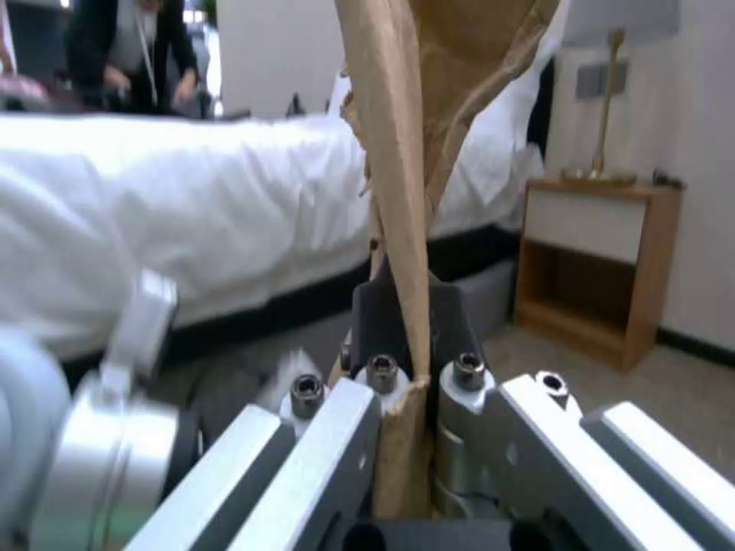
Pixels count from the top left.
(1) Distance of pixel 615,107 from camera < 0.6 metres?
Solution: no
(2) distance camera pixel 528,275
Answer in m.
Solution: 1.46
(3) Between pixel 583,146 and pixel 635,226, which is nearer the lens?
Solution: pixel 635,226
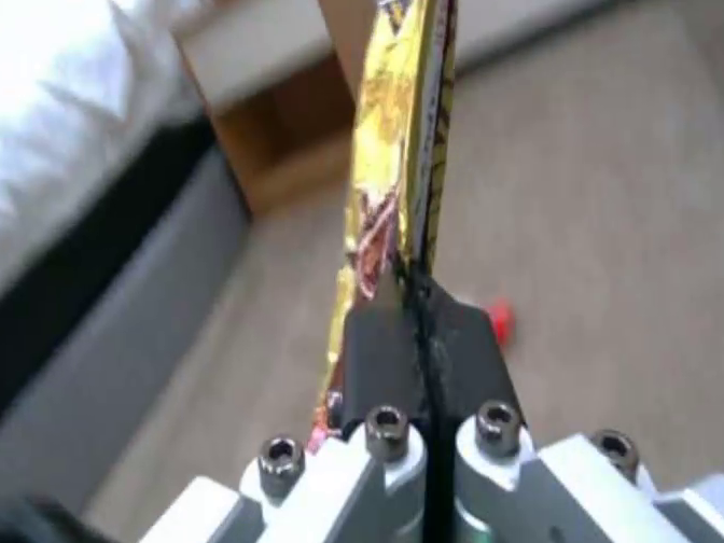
(4) Distance of pixel 269,275 from camera < 2 metres?
Solution: yes
(5) distance camera pixel 279,186
Answer in m.
Solution: 1.53
(6) Between pixel 79,334 and pixel 544,5, which is nearer the lens?
Solution: pixel 79,334
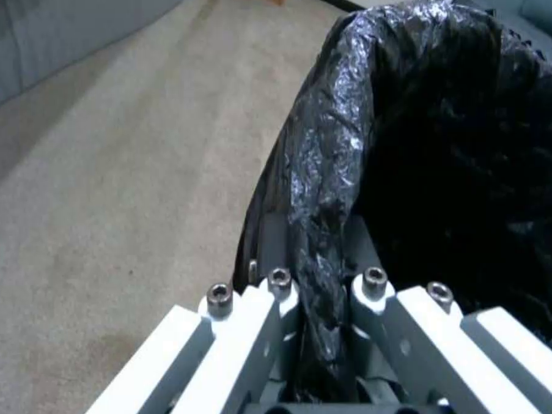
(7) Distance of pixel 92,175 from camera < 0.25 metres?
Solution: no
(8) distance camera pixel 182,14
Answer in m.
Solution: 1.13
(9) Between pixel 1,219 and pixel 183,8, which is nearer the lens?
Solution: pixel 1,219
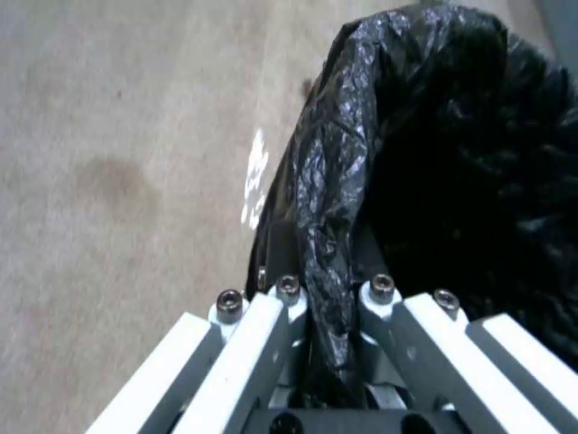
(10) Distance of pixel 32,80 from camera < 0.68 metres?
Solution: yes
(11) distance camera pixel 344,333
Answer in m.
Solution: 0.09
(12) Between pixel 512,122 and pixel 361,342, which is nearer the lens?
Solution: pixel 361,342
